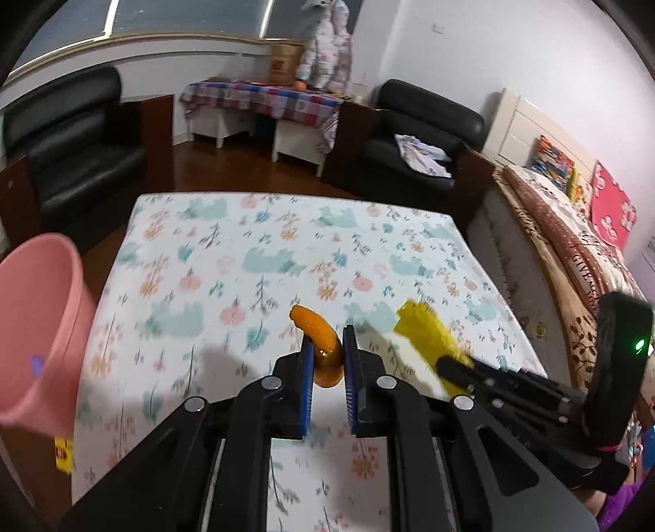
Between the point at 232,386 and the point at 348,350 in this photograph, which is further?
the point at 232,386

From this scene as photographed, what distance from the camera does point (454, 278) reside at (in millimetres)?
319

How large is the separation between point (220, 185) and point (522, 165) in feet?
6.744

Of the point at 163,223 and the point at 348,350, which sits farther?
the point at 163,223

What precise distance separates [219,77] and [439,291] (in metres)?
2.190

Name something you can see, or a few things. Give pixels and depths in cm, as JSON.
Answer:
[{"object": "checked cloth", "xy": [262, 98], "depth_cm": 129.2}]

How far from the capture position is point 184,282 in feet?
0.712

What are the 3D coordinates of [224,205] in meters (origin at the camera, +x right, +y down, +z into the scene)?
(-0.136, -0.084, 0.303)

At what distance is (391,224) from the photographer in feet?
1.216

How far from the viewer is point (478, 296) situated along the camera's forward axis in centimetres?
30.5

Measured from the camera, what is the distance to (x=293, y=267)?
10.50 inches

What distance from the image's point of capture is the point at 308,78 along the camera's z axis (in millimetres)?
1352

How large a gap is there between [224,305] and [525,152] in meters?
2.059

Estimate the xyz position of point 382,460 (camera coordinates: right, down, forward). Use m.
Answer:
(0.040, 0.141, 0.144)

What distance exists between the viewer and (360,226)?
13.81 inches

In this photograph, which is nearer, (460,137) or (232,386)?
(232,386)

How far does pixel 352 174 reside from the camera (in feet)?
4.536

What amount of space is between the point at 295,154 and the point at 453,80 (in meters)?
1.336
